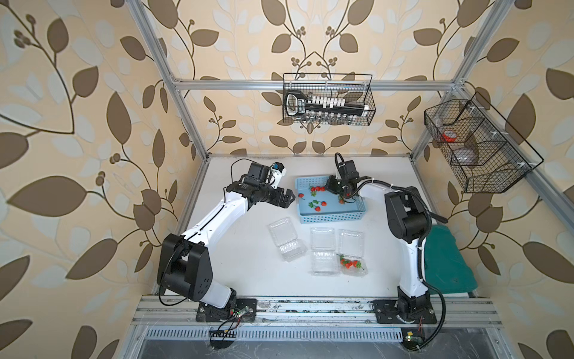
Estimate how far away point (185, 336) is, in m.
0.714
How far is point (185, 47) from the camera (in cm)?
85.1
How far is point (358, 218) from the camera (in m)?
0.961
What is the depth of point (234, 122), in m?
1.110
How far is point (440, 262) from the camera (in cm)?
83.0
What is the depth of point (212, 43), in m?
0.837
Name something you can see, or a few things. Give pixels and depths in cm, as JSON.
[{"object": "black white tool set", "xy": [309, 108], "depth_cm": 87.4}, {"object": "red tape roll", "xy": [448, 136], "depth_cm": 82.9}]
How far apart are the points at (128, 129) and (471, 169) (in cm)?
127.1
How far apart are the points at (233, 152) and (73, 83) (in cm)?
75.8
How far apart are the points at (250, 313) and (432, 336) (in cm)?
58.8
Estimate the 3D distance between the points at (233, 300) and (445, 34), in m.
1.171
